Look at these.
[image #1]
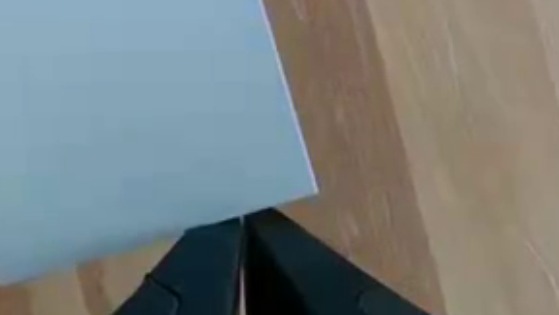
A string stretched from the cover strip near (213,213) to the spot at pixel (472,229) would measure 10.1 cm.
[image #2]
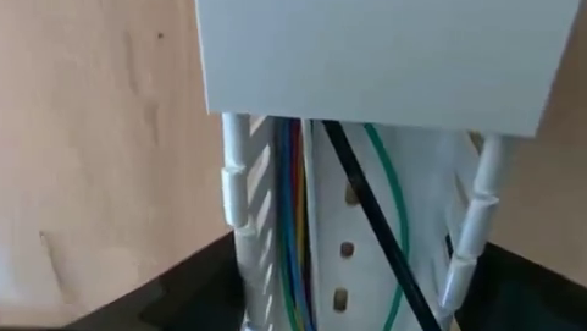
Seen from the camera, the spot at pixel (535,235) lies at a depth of 12.5 cm.
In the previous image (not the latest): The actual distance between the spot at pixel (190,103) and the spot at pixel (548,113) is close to 12.3 cm.
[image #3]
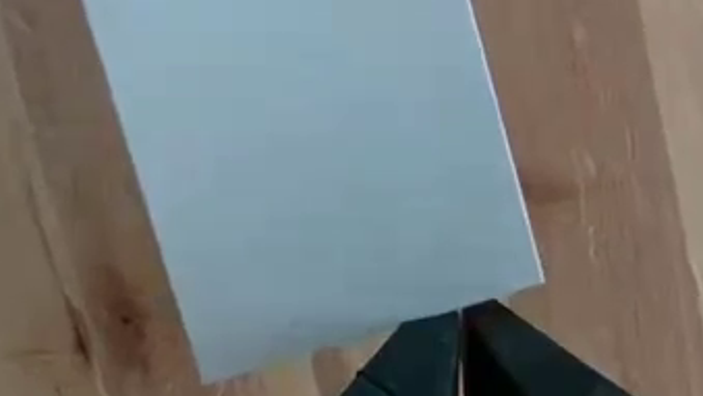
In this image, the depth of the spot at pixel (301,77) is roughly 9.0 cm.
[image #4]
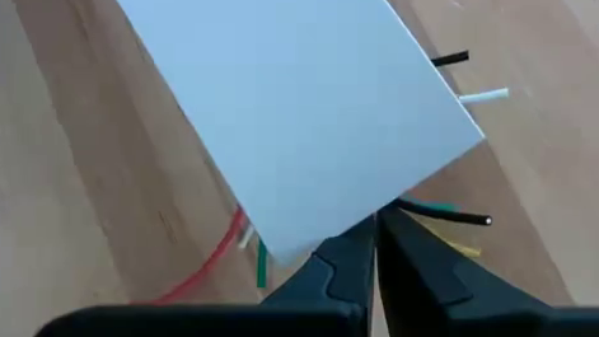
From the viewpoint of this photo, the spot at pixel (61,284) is 15.7 cm away.
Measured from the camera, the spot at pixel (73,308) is 15.6 cm away.
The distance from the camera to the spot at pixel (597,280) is 12.1 cm.
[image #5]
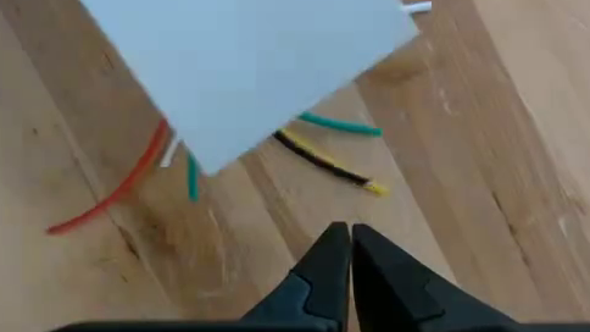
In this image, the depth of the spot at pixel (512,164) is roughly 12.4 cm.
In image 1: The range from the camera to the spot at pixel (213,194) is 9.3 cm.
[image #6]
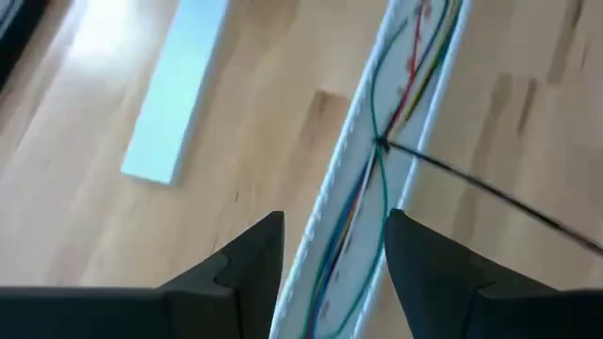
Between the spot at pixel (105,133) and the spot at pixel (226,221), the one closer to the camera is the spot at pixel (226,221).
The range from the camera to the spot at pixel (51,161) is 28.6 cm.
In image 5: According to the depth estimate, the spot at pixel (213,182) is 13.1 cm from the camera.
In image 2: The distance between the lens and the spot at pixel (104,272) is 18.2 cm.
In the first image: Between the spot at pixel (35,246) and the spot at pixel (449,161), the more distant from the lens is the spot at pixel (449,161).
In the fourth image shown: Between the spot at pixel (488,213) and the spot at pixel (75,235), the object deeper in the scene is the spot at pixel (75,235).
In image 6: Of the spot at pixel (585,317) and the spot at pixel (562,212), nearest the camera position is the spot at pixel (585,317).
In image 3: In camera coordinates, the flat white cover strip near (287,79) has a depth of 9.0 cm.
